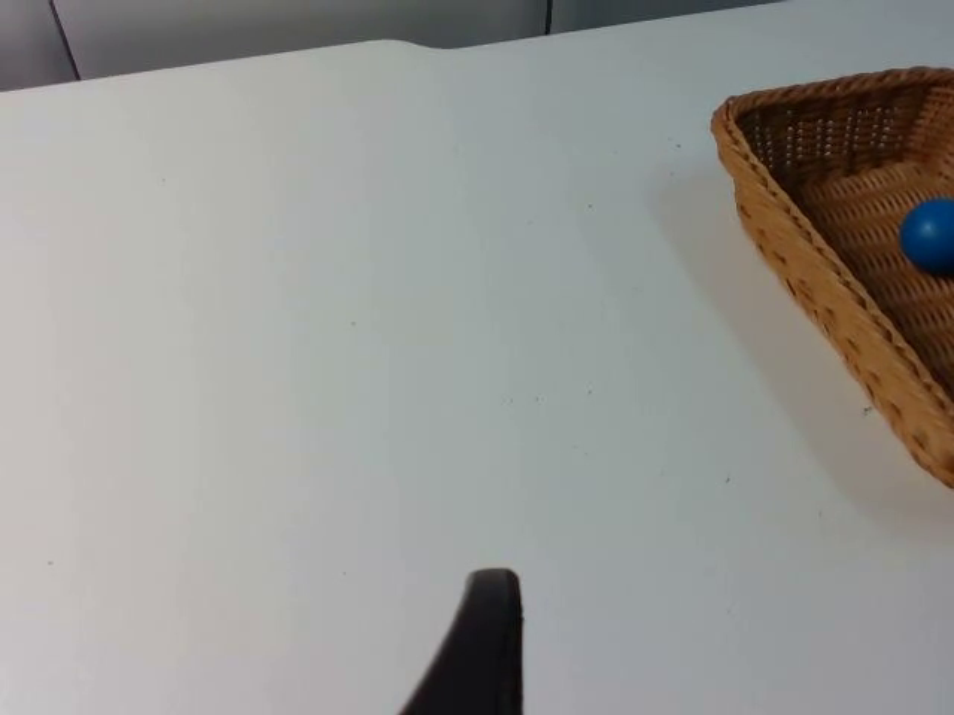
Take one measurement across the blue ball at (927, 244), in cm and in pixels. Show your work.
Actual size ≈ 4.2 cm
Edge pixels: (927, 201), (927, 271)
Size in pixels = 271 - 201 = 70 px
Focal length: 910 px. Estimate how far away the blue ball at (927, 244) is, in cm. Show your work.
Distance from the camera = focal length × actual size / size in pixels = 910 × 4.2 / 70 = 54.6 cm
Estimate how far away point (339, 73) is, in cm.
73.4
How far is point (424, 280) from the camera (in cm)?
57.7
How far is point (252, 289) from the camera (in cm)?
56.9
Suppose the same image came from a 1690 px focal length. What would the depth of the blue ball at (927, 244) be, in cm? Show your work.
Distance from the camera = focal length × actual size / size in pixels = 1690 × 4.2 / 70 = 101.4 cm
